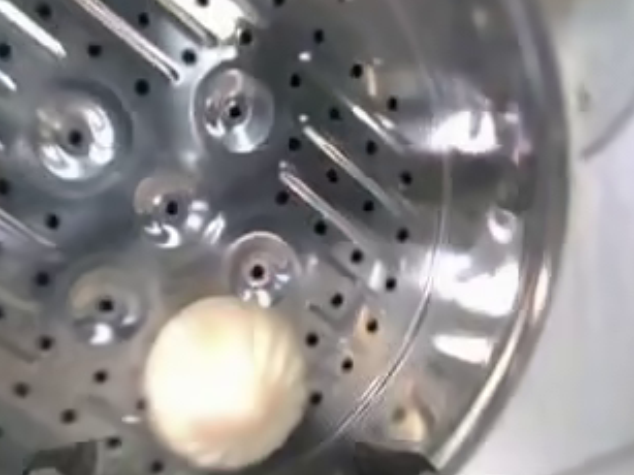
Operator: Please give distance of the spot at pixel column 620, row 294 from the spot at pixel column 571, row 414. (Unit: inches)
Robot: 4.6 inches
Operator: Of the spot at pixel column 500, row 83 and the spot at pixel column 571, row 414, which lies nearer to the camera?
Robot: the spot at pixel column 500, row 83
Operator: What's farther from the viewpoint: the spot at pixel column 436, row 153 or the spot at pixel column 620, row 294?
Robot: the spot at pixel column 620, row 294
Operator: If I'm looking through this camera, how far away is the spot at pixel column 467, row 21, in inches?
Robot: 12.5 inches
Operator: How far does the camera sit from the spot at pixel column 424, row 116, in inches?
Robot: 13.3 inches
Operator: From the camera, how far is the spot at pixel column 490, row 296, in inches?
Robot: 13.1 inches
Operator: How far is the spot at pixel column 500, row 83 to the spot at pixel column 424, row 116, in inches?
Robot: 1.4 inches
